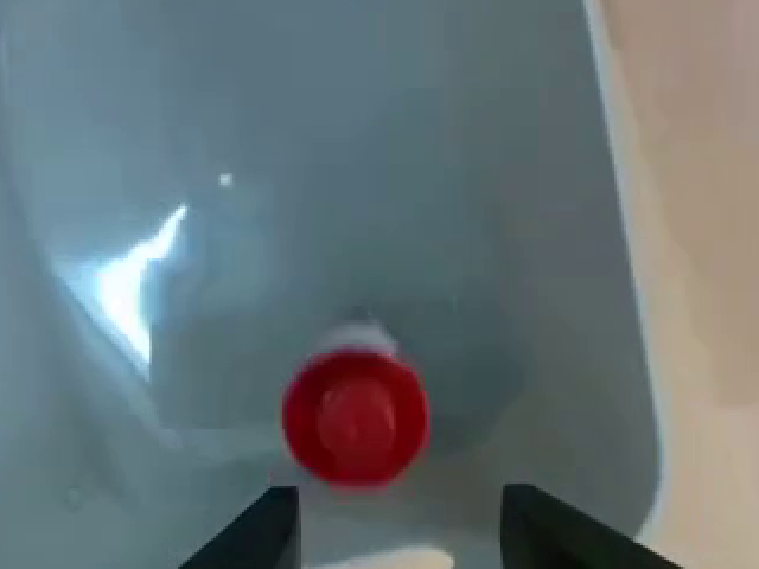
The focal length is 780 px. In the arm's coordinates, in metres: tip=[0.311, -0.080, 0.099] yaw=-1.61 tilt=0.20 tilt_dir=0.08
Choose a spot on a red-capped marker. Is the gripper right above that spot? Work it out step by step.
Red-capped marker: at (354, 418)
Where the gripper would land: (392, 403)
Offset right in the image: about -0.009 m
Offset up in the image: about 0.019 m
Image right, in the arm's axes = (cos(yaw), sin(yaw)) = (cos(-1.61), sin(-1.61)) = (-0.039, -0.999)
Image up, in the arm's axes = (-sin(yaw), cos(yaw)) = (0.999, -0.039)
Move = offset right * image right + offset up * image up = -0.009 * (-0.039, -0.999) + 0.019 * (0.999, -0.039) = (0.019, 0.008) m
Target = tip + move = (0.311, -0.080) + (0.019, 0.008) = (0.330, -0.072) m
Distance to move = sqrt(0.019^2 + 0.008^2) = 0.021 m
Lined up (within 0.02 m)? 0.021 >= 0.02, so no
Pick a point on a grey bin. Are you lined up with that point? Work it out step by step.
Grey bin: at (539, 259)
Where the gripper would land: (392, 403)
Offset right in the image: about 0.033 m
Offset up in the image: about 0.039 m
Image right, in the arm's axes = (cos(yaw), sin(yaw)) = (cos(-1.61), sin(-1.61)) = (-0.039, -0.999)
Image up, in the arm's axes = (-sin(yaw), cos(yaw)) = (0.999, -0.039)
Move = offset right * image right + offset up * image up = 0.033 * (-0.039, -0.999) + 0.039 * (0.999, -0.039) = (0.038, -0.034) m
Target = tip + move = (0.311, -0.080) + (0.038, -0.034) = (0.349, -0.114) m
Distance to move = sqrt(0.038^2 + (-0.034)^2) = 0.051 m
Lined up (within 0.02 m)? 0.051 >= 0.02, so no
